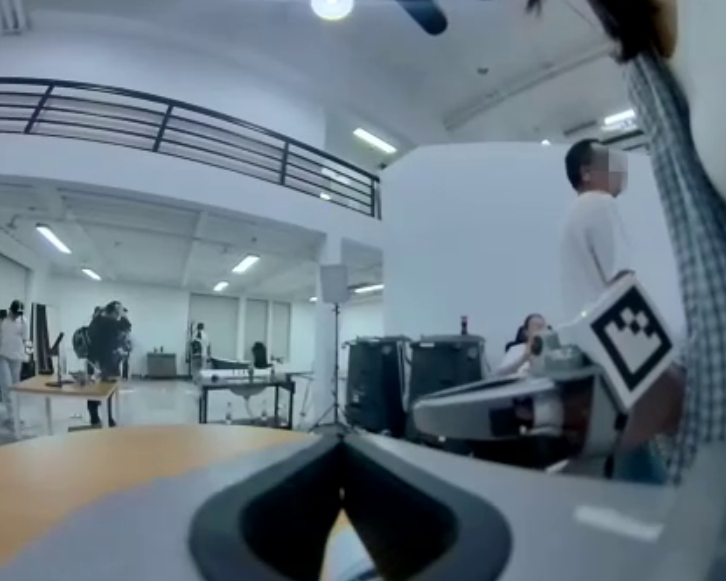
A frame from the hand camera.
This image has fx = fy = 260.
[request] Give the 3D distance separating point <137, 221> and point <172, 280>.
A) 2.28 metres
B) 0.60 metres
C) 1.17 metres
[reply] A)
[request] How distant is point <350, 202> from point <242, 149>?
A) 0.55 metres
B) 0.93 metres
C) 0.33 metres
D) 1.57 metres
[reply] D)
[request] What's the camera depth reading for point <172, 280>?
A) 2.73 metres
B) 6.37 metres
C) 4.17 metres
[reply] C)
